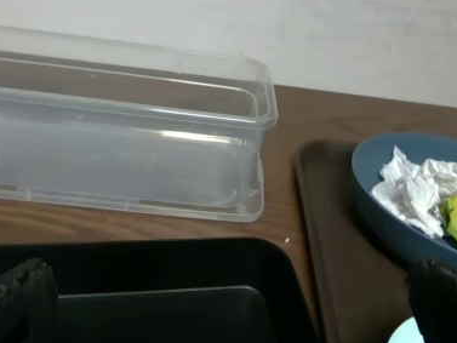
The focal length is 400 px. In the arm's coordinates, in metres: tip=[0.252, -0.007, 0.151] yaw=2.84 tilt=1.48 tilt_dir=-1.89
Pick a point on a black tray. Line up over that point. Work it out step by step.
Black tray: at (81, 296)
Going straight down, the gripper lands: below the picture
Gap right in the picture ≈ -0.076 m
Gap up in the picture ≈ 0.109 m
Picture right, in the arm's axes = (cos(yaw), sin(yaw)) = (cos(2.84), sin(2.84)) = (-0.955, 0.297)
Picture up, in the arm's axes = (-sin(yaw), cos(yaw)) = (-0.297, -0.955)
Move = gap right * picture right + gap up * picture up = -0.076 * (-0.955, 0.297) + 0.109 * (-0.297, -0.955) = (0.040, -0.127) m
New position = tip + move = (0.252, -0.007) + (0.040, -0.127) = (0.292, -0.134) m
Length of the move = sqrt(0.040^2 + (-0.127)^2) = 0.133 m
Already lined up (within 0.02 m)? 0.133 >= 0.02, so no
